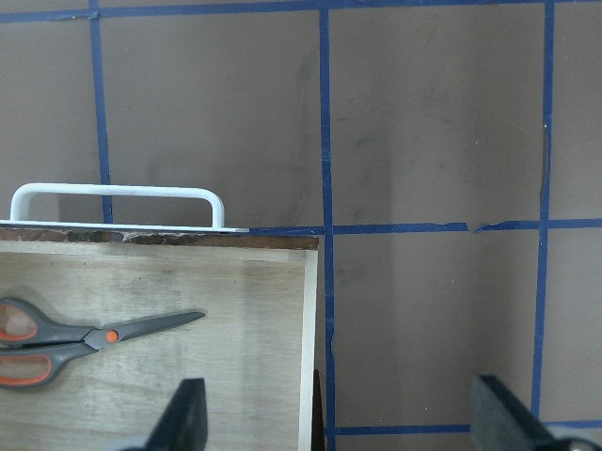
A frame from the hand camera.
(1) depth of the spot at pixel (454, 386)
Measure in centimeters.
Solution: 50.1 centimeters
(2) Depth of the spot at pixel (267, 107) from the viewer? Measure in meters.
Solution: 0.466 meters
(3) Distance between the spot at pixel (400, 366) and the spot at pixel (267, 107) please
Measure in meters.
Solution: 0.327 meters
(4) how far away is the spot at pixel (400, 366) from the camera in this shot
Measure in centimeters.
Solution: 49.9 centimeters
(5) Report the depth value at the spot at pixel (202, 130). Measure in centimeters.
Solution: 47.0 centimeters
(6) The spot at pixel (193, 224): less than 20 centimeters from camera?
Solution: nope
